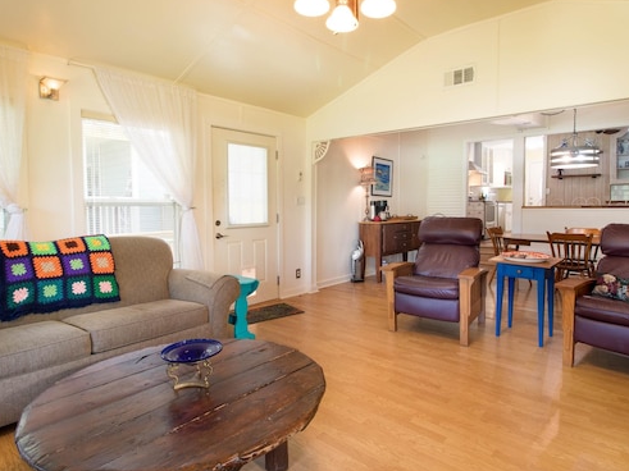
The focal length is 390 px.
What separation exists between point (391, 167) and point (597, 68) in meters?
4.06

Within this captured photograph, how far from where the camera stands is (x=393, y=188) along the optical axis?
7.09 meters

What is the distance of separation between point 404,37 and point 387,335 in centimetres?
293

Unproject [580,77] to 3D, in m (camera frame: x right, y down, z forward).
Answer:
(2.16, -1.28, 3.08)

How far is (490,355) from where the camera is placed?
3.05 meters

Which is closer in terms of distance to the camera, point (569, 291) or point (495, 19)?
point (569, 291)

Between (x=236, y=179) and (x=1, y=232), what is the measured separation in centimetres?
221

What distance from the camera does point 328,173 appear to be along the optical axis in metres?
5.72

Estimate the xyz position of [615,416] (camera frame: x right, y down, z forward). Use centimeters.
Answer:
(170, 102, 213)

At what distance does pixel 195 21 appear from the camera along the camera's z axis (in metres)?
3.13

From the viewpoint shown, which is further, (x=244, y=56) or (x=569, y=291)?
(x=244, y=56)

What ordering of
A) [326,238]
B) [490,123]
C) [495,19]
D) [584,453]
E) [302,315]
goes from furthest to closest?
[490,123]
[326,238]
[302,315]
[495,19]
[584,453]

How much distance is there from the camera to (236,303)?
3.24 metres

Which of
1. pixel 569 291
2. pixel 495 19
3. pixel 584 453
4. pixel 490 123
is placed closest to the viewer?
pixel 584 453

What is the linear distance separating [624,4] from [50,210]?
186 inches

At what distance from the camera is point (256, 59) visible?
3.75 meters

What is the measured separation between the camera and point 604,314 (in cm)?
264

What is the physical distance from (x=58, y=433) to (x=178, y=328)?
1.51 m

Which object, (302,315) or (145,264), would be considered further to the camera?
(302,315)

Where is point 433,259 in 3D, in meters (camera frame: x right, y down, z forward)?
(1.22, 0.24, 3.93)

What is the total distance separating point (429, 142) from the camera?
7.59 metres

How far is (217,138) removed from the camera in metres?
4.30

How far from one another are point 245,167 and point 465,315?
2909 millimetres
